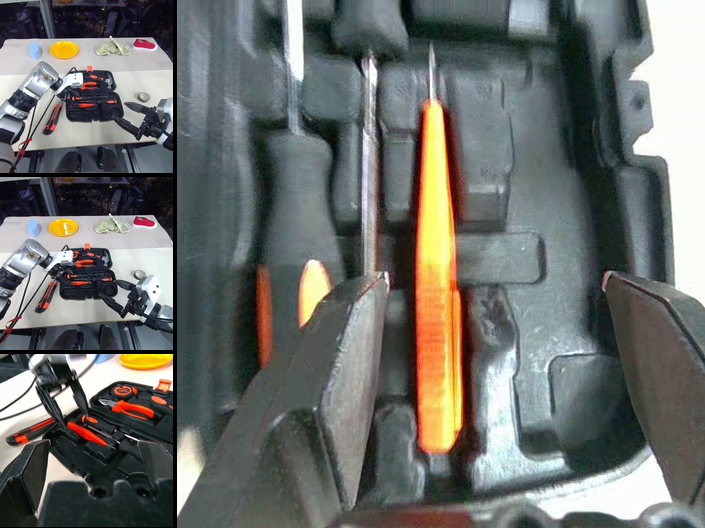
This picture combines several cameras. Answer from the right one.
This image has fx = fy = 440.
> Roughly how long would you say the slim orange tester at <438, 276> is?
about 107 millimeters
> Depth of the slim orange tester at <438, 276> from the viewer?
about 125 millimeters
